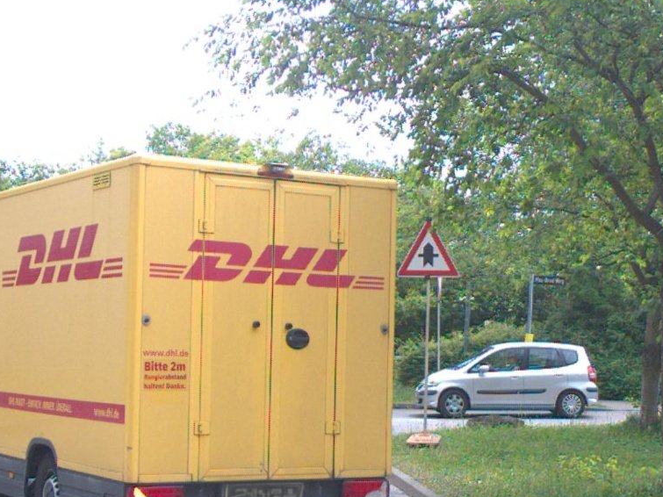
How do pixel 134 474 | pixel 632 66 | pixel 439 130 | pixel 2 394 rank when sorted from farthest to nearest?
pixel 439 130 > pixel 2 394 > pixel 632 66 > pixel 134 474

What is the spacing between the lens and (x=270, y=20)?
39.9ft

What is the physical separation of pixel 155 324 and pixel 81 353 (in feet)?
3.90

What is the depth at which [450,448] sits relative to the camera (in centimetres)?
1827

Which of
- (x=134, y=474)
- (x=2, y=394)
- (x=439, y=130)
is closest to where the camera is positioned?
(x=134, y=474)

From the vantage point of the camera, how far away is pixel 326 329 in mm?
9867

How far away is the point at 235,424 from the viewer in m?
9.48

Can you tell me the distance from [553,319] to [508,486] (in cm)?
2401

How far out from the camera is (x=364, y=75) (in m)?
12.6

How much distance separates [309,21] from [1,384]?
4904 millimetres

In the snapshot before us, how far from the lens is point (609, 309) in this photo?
118 feet

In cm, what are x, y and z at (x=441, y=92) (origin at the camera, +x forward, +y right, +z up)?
(1320, 101, 137)

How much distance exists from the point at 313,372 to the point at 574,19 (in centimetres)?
307

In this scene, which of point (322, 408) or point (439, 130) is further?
point (439, 130)

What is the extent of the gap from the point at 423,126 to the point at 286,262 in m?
4.84

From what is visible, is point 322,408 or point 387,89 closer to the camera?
point 322,408

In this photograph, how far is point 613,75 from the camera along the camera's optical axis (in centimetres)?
1147

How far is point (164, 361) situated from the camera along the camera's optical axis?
9272 mm

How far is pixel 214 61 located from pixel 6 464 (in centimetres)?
467

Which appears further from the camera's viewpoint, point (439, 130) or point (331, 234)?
point (439, 130)

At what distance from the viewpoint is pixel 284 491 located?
382 inches

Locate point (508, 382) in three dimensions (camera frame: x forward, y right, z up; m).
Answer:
(29.11, 3.65, -2.63)

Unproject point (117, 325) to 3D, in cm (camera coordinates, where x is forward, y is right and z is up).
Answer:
(943, -142, -49)
